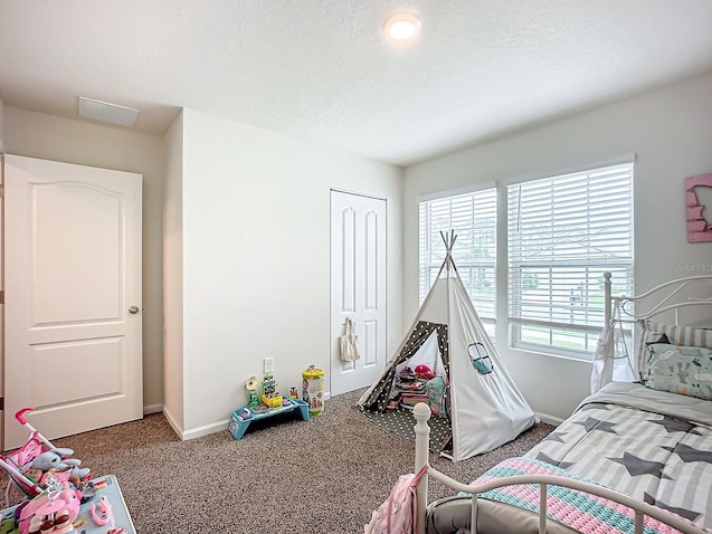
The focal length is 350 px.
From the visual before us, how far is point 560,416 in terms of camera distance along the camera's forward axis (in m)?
2.83

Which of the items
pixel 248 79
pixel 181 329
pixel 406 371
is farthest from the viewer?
pixel 406 371

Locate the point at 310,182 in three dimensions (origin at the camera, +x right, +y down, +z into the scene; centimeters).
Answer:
(-44, -81, 338)

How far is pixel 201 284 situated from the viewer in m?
2.72

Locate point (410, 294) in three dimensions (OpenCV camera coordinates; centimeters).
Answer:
(64, 32, 414)

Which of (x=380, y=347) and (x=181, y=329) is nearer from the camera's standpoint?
(x=181, y=329)

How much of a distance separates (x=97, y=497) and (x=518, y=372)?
298 centimetres

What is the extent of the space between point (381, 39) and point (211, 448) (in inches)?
110

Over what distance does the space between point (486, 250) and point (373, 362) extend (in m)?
1.70

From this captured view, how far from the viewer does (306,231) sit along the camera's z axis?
11.0 ft

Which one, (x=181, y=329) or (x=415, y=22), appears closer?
(x=415, y=22)

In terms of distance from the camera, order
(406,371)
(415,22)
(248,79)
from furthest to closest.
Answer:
1. (406,371)
2. (248,79)
3. (415,22)

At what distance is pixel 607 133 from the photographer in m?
2.59

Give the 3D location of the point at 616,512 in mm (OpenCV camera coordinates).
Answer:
(714, 672, 967)

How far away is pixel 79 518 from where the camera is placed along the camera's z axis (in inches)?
53.0

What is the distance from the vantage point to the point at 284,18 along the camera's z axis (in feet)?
5.58

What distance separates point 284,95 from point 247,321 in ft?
5.81

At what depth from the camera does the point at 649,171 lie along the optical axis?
2.41 m

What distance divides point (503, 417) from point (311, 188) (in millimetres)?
2514

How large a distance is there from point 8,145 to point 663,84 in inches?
180

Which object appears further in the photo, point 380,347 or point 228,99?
point 380,347

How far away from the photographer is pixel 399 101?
253cm

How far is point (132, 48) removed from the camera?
6.35 ft
